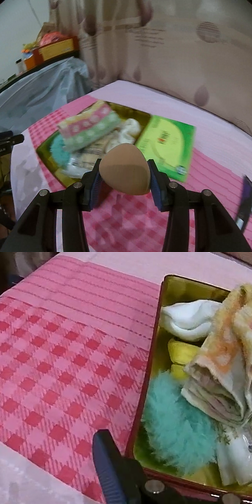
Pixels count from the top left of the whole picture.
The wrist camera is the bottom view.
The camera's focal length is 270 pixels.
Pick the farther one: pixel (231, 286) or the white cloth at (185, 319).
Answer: Between pixel (231, 286) and the white cloth at (185, 319), the one lying at greater depth is pixel (231, 286).
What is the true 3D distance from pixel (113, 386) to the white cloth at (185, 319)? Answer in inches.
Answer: distance from pixel (113, 386) to the white cloth at (185, 319) is roughly 3.7 inches
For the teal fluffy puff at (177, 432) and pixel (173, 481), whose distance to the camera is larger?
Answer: Measured from the camera, the farther of the teal fluffy puff at (177, 432) and pixel (173, 481) is the teal fluffy puff at (177, 432).
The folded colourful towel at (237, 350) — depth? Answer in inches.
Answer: The folded colourful towel at (237, 350) has a depth from the camera of 7.4 inches.
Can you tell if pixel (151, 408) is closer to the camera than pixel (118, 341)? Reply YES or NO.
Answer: YES.
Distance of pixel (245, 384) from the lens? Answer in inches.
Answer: The scene depth at pixel (245, 384) is 7.0 inches.
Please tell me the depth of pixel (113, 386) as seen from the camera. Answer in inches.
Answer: The camera sees pixel (113, 386) at a depth of 9.9 inches.
